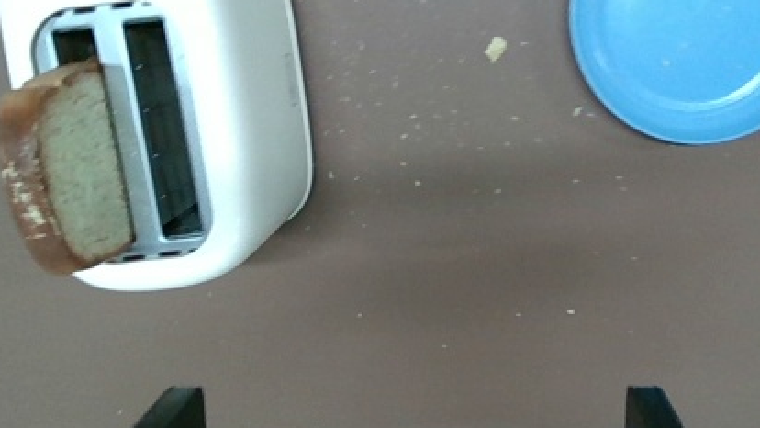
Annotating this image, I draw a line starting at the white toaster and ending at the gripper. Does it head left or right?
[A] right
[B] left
A
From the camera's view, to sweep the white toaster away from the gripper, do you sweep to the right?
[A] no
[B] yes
A
